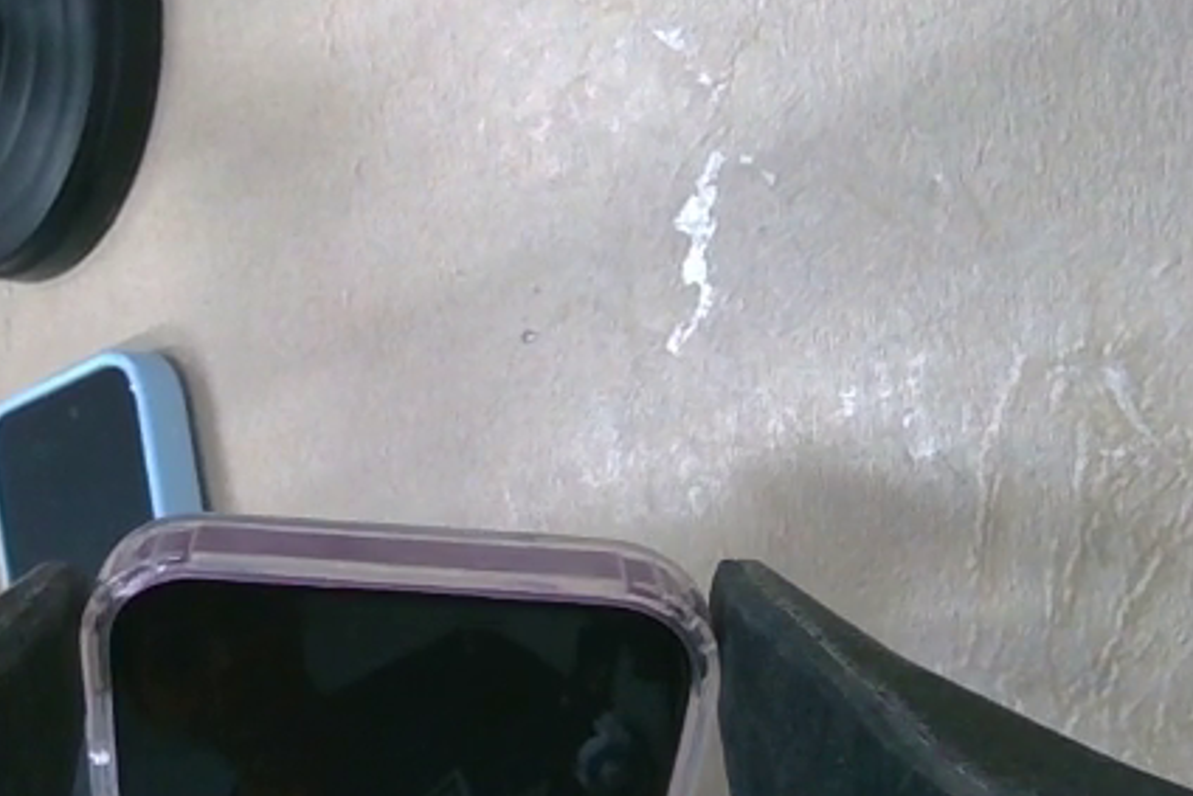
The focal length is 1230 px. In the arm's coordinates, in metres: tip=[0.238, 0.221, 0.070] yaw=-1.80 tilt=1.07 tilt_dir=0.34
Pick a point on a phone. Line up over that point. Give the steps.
Phone: pixel (398, 704)
Spot straight below the gripper: (403, 588)
Offset right in the image ≈ -0.001 m
Offset up in the image ≈ -0.014 m
Image right, in the arm's axes = (cos(yaw), sin(yaw)) = (cos(-1.80), sin(-1.80)) = (-0.227, -0.974)
Image up, in the arm's axes = (-sin(yaw), cos(yaw)) = (0.974, -0.227)
Move = offset right · image right + offset up · image up = -0.001 · (-0.227, -0.974) + (-0.014) · (0.974, -0.227) = (-0.013, 0.004) m
Target = tip + move = (0.238, 0.221) + (-0.013, 0.004) = (0.225, 0.225) m
Length of the move = √((-0.013)² + 0.004²) = 0.014 m
Lined up already (within 0.02 m)? 0.014 < 0.02, so yes
